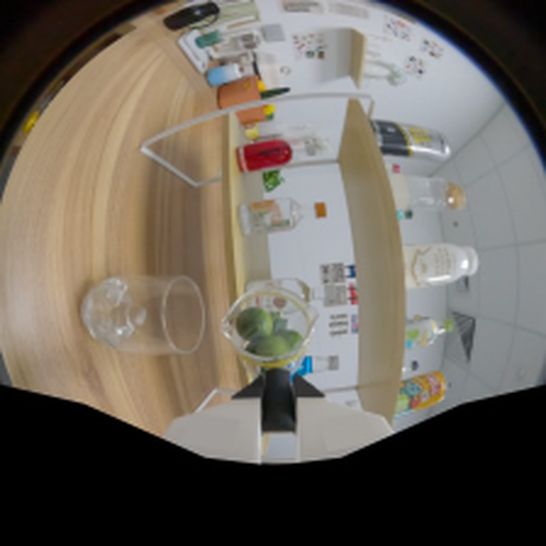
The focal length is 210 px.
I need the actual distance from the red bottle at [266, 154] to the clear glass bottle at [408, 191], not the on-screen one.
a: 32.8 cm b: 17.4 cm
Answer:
b
